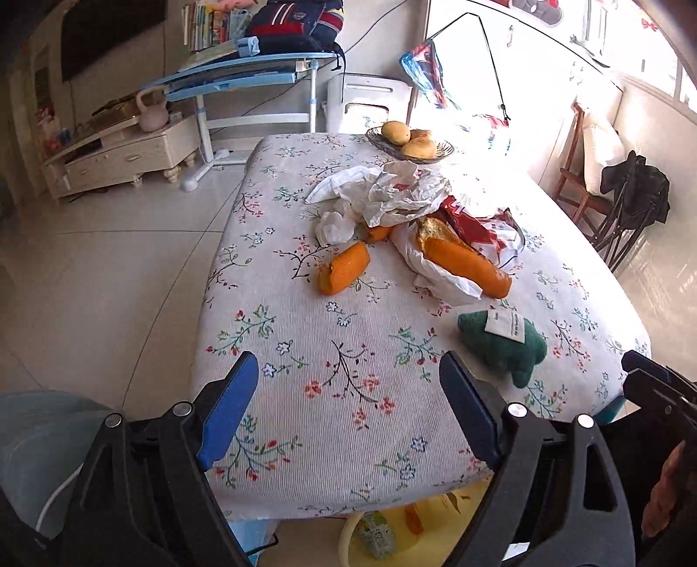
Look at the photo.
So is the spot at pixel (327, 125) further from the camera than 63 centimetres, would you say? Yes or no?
yes
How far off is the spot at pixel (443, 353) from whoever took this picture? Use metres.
approx. 0.172 metres
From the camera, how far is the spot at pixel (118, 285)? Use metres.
approx. 0.710 metres
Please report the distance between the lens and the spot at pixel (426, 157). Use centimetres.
approx. 36.5 centimetres
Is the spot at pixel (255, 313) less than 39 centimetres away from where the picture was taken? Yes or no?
yes
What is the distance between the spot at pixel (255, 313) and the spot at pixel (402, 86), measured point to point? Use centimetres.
approx. 117.1 centimetres
